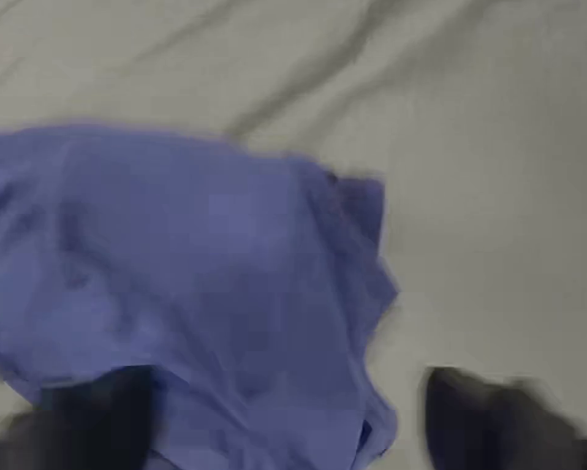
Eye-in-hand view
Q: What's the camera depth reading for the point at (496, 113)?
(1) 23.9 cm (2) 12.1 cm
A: (1)
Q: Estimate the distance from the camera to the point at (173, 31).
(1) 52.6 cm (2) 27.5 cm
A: (2)
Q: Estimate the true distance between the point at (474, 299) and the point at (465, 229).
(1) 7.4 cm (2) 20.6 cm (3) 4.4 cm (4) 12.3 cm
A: (3)
